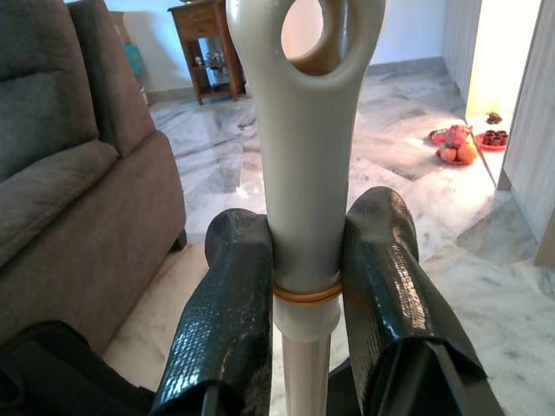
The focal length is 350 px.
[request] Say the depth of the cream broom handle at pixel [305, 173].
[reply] Around 7.7 cm.
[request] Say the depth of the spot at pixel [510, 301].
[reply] Around 96.7 cm.
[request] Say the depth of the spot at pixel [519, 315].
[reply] Around 93.0 cm.
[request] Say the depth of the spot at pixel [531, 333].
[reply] Around 88.6 cm.
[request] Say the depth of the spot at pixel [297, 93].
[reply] Around 6.6 cm.
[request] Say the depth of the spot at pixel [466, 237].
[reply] Around 120.6 cm.
